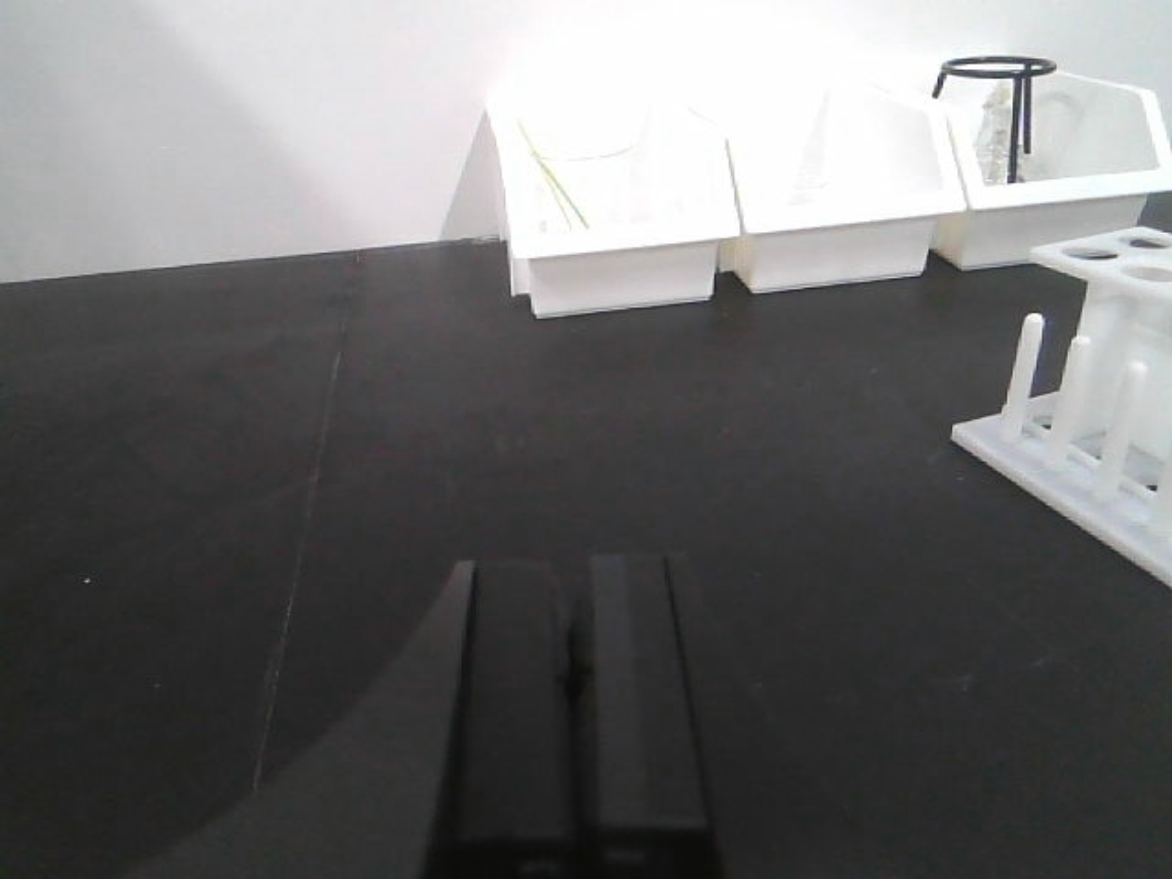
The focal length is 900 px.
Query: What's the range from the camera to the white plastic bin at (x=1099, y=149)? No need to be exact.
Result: About 691mm.
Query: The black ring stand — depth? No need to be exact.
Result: About 660mm.
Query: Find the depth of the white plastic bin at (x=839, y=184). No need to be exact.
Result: About 767mm.
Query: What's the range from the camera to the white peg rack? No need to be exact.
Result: About 428mm.
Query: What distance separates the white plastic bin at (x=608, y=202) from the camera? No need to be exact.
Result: About 697mm.
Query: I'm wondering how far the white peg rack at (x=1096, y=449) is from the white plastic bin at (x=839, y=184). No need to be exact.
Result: About 398mm.
